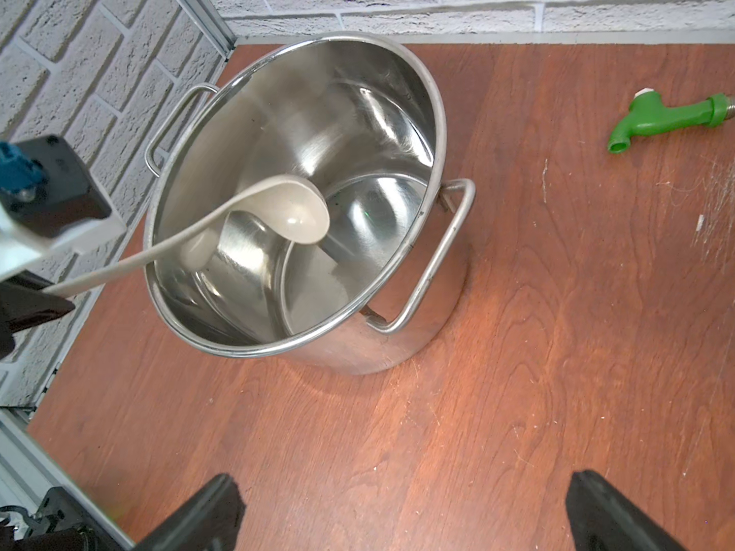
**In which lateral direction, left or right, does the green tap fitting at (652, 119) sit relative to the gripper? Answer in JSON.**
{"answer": "right"}

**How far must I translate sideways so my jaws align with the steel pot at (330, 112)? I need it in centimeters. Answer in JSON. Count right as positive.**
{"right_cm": -8.6}

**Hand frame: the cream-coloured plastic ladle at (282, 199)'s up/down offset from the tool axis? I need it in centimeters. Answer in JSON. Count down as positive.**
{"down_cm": -2.6}

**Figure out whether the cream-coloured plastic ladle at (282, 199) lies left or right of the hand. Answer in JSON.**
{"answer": "left"}

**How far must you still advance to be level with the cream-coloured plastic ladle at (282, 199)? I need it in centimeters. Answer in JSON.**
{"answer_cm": 24.6}

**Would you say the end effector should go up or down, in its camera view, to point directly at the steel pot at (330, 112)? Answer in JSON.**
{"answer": "up"}

